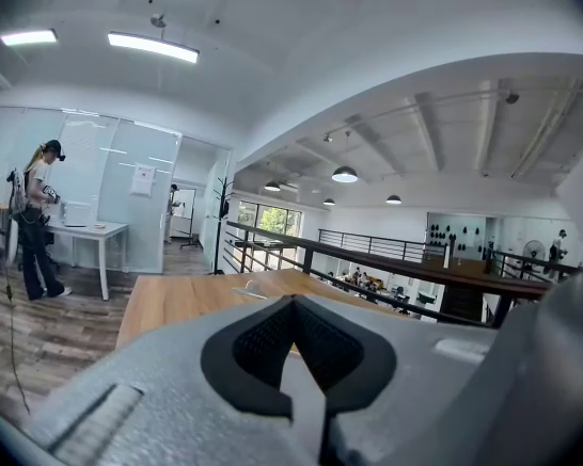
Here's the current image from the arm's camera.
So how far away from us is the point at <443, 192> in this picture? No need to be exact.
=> Approximately 4.3 metres.
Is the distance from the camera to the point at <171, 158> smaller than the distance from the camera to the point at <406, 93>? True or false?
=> False.
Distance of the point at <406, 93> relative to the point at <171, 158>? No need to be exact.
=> Approximately 3.2 metres.
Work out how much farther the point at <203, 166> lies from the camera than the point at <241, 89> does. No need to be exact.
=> Approximately 2.2 metres.
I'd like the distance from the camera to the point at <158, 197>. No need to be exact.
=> Approximately 2.1 metres.
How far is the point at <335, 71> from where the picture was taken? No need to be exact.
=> Approximately 1.1 metres.
